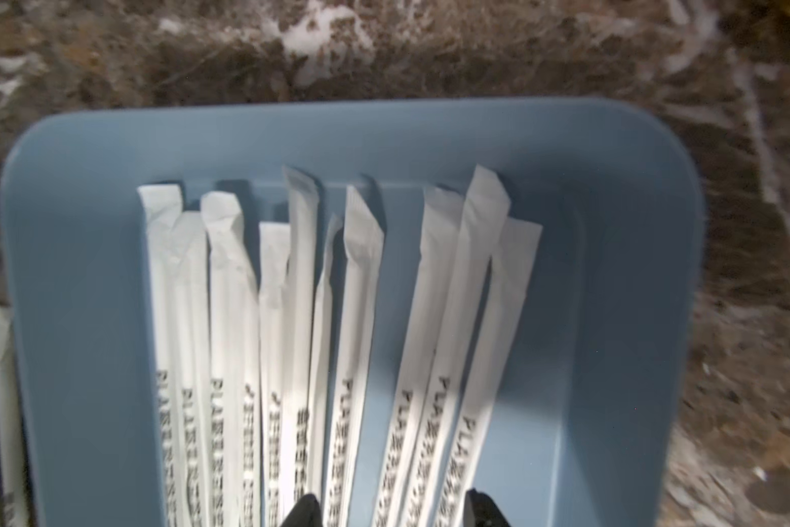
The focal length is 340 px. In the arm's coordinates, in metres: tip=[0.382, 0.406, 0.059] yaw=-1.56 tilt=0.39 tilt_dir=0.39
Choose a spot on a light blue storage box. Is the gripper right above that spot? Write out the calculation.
Light blue storage box: at (85, 372)
Going straight down, the gripper lands at: (404, 450)
Error right in the image ≈ -0.110 m
Error up in the image ≈ 0.028 m
Image right, in the arm's axes = (cos(yaw), sin(yaw)) = (cos(-1.56), sin(-1.56)) = (0.011, -1.000)
Image up, in the arm's axes = (-sin(yaw), cos(yaw)) = (1.000, 0.011)
Move = error right * image right + error up * image up = -0.110 * (0.011, -1.000) + 0.028 * (1.000, 0.011) = (0.027, 0.110) m
Goal = tip + move = (0.382, 0.406) + (0.027, 0.110) = (0.409, 0.516) m
Length of the move = sqrt(0.027^2 + 0.110^2) = 0.113 m
Lined up (within 0.02 m)? 0.113 >= 0.02, so no
